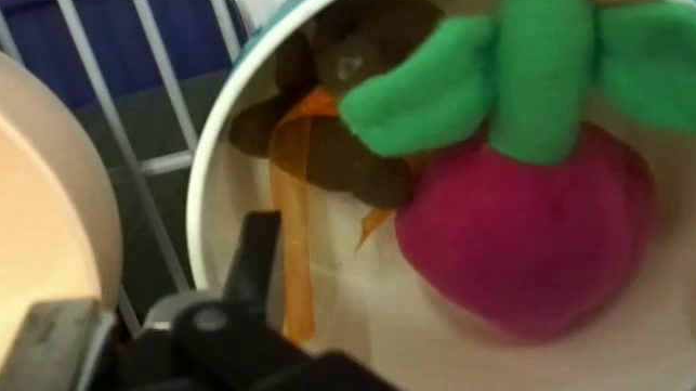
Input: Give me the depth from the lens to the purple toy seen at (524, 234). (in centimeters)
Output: It's roughly 18.4 centimetres from the lens.
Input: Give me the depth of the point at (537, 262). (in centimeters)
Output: It's roughly 18.6 centimetres from the lens.
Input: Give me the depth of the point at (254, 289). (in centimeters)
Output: It's roughly 12.8 centimetres from the lens.
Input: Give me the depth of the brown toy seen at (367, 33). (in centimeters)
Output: It's roughly 17.3 centimetres from the lens.
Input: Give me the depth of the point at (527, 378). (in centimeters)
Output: It's roughly 20.1 centimetres from the lens.
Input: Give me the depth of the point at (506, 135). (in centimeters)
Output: It's roughly 17.1 centimetres from the lens.
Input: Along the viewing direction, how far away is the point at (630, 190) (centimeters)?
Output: Around 18.4 centimetres.
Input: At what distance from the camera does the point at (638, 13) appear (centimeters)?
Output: 14.5 centimetres.
